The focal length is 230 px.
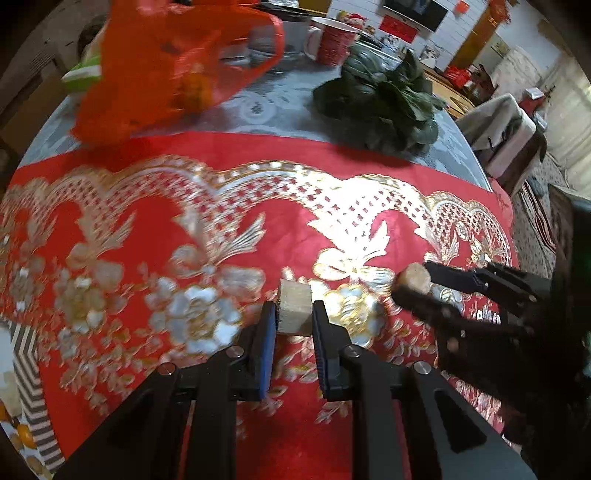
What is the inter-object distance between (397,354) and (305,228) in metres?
0.126

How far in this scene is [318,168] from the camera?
201mm

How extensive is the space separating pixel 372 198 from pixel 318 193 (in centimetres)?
5.5

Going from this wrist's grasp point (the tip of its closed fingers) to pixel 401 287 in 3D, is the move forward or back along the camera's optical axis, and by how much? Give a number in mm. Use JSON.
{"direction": "forward", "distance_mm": 20}

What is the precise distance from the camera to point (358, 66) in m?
0.178

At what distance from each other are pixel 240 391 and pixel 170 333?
90 mm

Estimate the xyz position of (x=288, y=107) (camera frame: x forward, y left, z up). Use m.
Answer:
(0.240, 0.007, 0.173)

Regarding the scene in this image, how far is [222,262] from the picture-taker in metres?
0.152

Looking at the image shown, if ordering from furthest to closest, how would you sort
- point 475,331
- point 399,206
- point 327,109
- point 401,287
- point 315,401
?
point 327,109
point 399,206
point 401,287
point 315,401
point 475,331

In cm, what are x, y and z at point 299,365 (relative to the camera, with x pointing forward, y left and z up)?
(13.8, -0.4, -7.9)

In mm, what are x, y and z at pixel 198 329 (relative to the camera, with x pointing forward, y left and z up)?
(133, 63, -53)

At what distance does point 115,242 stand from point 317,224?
0.165 m

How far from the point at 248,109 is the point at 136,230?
0.183 m

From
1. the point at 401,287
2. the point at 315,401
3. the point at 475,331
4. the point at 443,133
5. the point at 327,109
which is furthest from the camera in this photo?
the point at 443,133

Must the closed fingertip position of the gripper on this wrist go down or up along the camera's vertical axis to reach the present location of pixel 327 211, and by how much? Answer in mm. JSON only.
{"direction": "up", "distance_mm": 65}

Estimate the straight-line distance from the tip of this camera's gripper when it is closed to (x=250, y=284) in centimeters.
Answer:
3.7

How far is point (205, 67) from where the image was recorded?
18.5 cm

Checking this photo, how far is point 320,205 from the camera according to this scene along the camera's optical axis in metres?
0.186

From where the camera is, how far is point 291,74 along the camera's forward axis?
278 millimetres

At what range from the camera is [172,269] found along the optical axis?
14.3 cm

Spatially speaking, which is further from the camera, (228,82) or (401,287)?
(228,82)

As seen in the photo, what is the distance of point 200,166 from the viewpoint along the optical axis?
6.94 inches

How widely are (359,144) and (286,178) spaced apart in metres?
0.106

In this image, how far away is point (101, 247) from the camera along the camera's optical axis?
0.438 ft

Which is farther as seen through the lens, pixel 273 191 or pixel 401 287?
pixel 273 191

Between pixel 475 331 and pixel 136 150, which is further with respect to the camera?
pixel 136 150

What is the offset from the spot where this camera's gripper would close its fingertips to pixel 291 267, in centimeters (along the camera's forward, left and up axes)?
(3.1, 0.1, 2.1)
